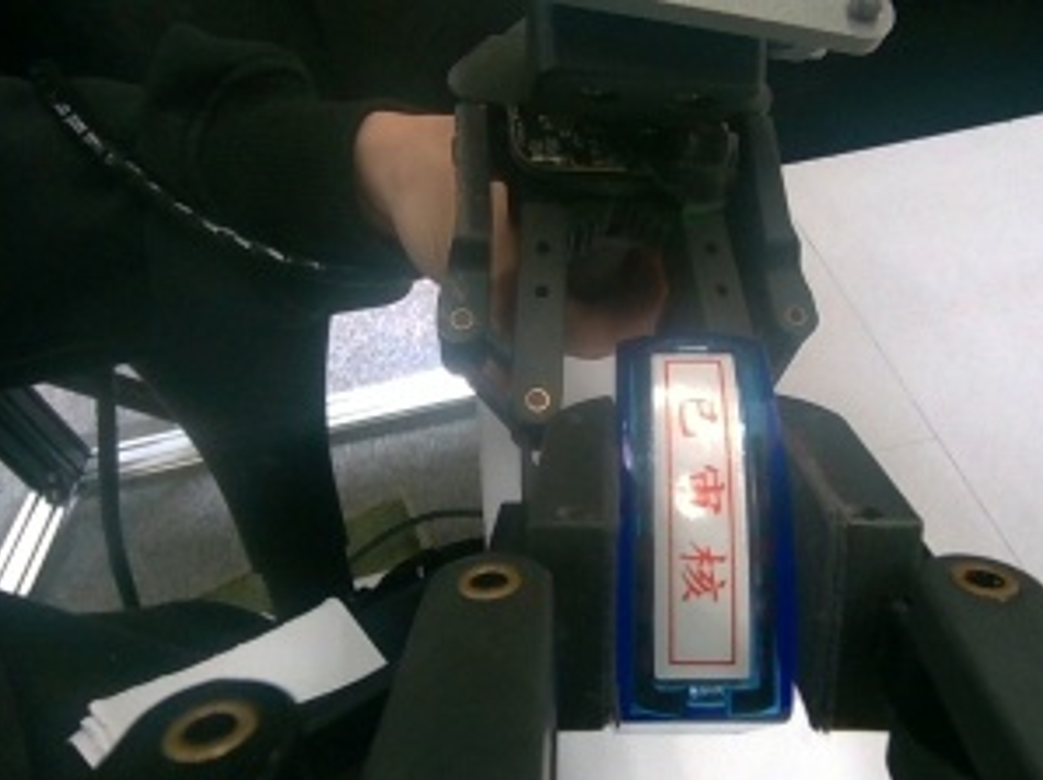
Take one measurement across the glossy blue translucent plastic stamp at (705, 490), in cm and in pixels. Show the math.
Actual size ≈ 4.4 cm
Opposite edges: (705, 341), (705, 722)
Size in pixels = 722 − 341 = 381 px
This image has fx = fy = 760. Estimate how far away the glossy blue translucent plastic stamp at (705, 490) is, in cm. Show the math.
Depth = focal length × actual size ÷ size in pixels = 760 × 4.4 ÷ 381 = 8.8 cm
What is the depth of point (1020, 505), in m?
0.30
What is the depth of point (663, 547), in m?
0.09
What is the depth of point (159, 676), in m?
0.31
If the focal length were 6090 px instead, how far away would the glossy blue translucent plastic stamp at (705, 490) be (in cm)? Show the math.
Depth = focal length × actual size ÷ size in pixels = 6090 × 4.4 ÷ 381 = 70.3 cm
